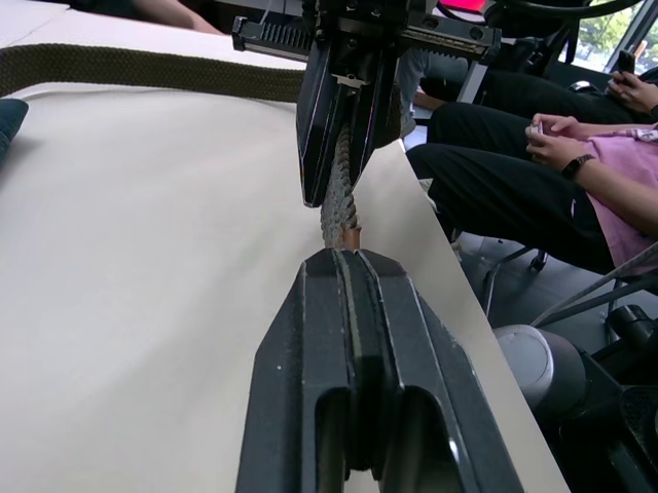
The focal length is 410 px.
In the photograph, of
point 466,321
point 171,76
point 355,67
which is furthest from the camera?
point 171,76

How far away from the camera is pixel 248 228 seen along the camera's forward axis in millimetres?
239

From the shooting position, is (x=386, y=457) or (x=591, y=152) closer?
(x=386, y=457)

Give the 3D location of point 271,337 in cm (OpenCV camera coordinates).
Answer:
(-0.9, 1.5, 6.6)

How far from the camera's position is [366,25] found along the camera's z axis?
0.530ft

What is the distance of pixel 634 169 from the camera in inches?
36.11

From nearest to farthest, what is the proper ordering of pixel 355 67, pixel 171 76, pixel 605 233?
pixel 355 67
pixel 171 76
pixel 605 233

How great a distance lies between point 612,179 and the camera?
845mm

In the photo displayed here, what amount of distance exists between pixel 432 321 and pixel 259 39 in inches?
7.11

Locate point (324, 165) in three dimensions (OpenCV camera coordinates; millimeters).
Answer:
(-1, -30, 154)

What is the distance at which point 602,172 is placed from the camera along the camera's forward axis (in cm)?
85.6

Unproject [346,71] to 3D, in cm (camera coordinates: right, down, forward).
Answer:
(0.8, -7.0, 16.2)

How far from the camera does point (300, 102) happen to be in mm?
169

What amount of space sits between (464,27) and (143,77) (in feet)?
0.890

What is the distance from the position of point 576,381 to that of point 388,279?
1.107 ft

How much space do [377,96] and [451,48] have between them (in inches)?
1.76

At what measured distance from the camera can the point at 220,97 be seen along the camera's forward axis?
380 mm

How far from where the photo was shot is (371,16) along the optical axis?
15.9 centimetres

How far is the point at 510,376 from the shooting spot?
0.719 feet

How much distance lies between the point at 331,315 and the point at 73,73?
0.359 meters

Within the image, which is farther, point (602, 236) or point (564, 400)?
point (602, 236)

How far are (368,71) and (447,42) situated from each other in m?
0.042
